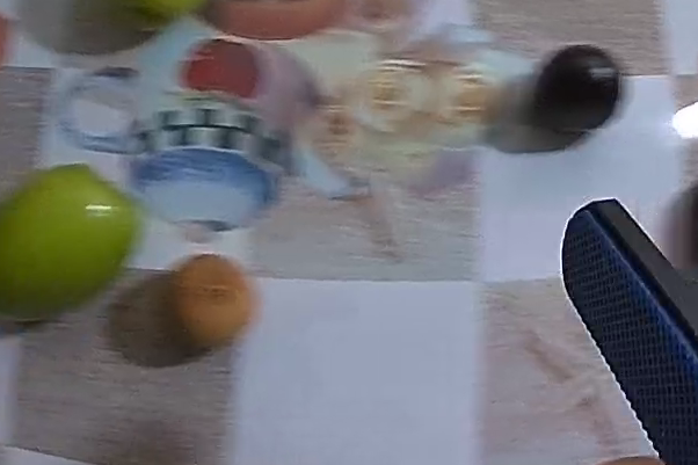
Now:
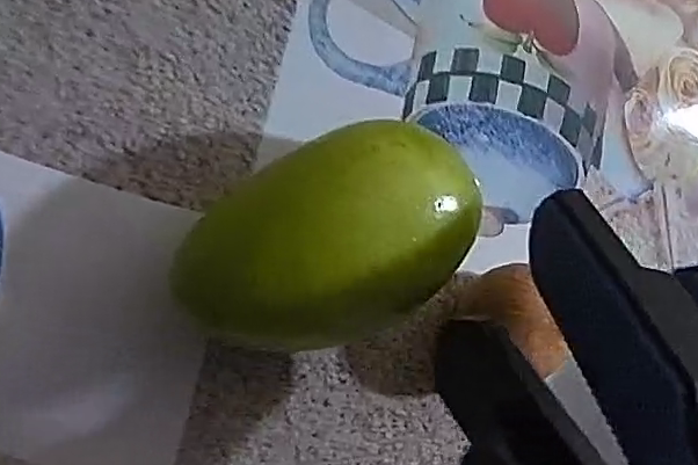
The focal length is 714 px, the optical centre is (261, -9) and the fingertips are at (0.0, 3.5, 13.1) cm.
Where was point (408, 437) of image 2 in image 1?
[168, 399]
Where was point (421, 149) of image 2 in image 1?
[69, 175]
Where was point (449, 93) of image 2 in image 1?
[157, 144]
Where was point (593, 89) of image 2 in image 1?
[282, 116]
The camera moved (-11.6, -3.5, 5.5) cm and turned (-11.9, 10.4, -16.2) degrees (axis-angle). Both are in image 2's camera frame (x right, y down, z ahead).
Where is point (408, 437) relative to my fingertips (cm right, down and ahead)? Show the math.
In image 1: (168, 399)
Lens distortion: too large to triangulate
Depth: about 12.9 cm
Right of the camera: about 3.2 cm
Down from the camera: about 9.6 cm
From the fingertips = (right, down, depth) - fingertips = (3.2, 9.6, 12.9) - (0.0, 3.5, 13.1) = (3.2, 6.1, -0.2) cm
If I closed now, would that point be between the fingertips? no
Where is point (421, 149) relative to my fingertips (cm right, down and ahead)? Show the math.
In image 1: (69, 175)
Lens distortion: small
Corrected for the turn = (69, 175) rotated by (11.9, -10.4, 16.2) degrees = (-97, -50)
Shift in x = -97 - 421 = -518 px
Pixels from centre = -97 - 261 = -358 px
Depth = (focal length * move right - pixels from centre * move ahead) / shift = (714 * (-11.6) - (-358) * 5.5) / (-518) = (-8282.4 - (-1969)) / (-518) = -6313.4 / (-518) = 12.2 cm
Right of the camera = (x - centre x) * depth / focal length = (421 - 261) * 12.2 / 714 = 2.7 cm
Down from the camera = (y - centre y) * depth / focal length = (149 - (-9)) * 12.2 / 714 = 2.7 cm
From the fingertips = (right, down, depth) - fingertips = (2.7, 2.7, 12.2) - (0.0, 3.5, 13.1) = (2.7, -0.8, -0.9) cm
If I closed now, would that point be between the fingertips? maybe
